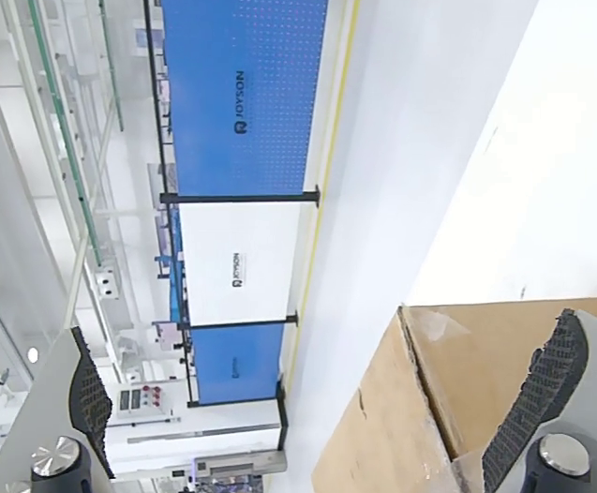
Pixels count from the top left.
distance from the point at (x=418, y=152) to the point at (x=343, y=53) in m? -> roughly 1.26 metres
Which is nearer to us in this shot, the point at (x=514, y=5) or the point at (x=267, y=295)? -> the point at (x=514, y=5)
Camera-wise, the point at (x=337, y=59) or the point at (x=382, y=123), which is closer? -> the point at (x=382, y=123)
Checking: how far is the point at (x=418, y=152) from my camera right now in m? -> roughly 1.92 metres
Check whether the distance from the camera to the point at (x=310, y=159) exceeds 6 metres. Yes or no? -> no
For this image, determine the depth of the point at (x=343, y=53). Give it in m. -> roughly 2.87 metres
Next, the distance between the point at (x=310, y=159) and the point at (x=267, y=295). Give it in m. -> roughly 1.39 metres
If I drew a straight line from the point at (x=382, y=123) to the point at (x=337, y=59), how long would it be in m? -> roughly 0.83 metres
